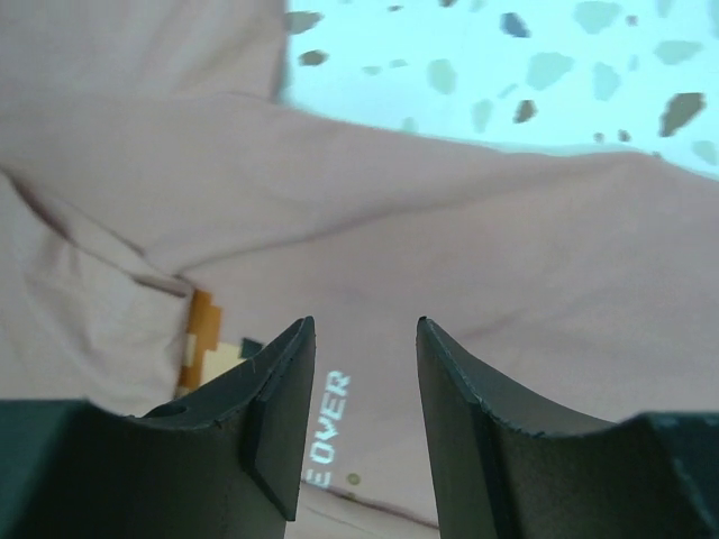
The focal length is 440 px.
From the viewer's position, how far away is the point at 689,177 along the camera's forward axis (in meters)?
0.217

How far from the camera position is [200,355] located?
0.263 meters

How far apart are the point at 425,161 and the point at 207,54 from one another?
135 mm

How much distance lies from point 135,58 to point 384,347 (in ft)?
0.710

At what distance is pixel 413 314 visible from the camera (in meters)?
0.242

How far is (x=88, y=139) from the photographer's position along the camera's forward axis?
0.258m

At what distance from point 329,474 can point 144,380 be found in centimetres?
12.6

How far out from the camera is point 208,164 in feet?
0.818

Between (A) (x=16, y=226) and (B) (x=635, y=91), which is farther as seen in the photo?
(A) (x=16, y=226)

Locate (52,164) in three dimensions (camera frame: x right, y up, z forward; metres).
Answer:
(-0.191, 0.068, 0.263)

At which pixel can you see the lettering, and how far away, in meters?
[328,432], 0.257 meters

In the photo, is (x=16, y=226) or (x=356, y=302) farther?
(x=16, y=226)

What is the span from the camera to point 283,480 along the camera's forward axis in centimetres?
9.7

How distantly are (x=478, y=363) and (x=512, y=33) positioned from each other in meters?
0.191

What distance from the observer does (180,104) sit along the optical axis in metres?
0.248

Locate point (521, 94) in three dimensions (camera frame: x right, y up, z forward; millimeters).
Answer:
(78, 92, 223)

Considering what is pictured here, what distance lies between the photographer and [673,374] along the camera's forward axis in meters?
0.228

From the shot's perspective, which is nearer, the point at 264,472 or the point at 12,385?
the point at 264,472
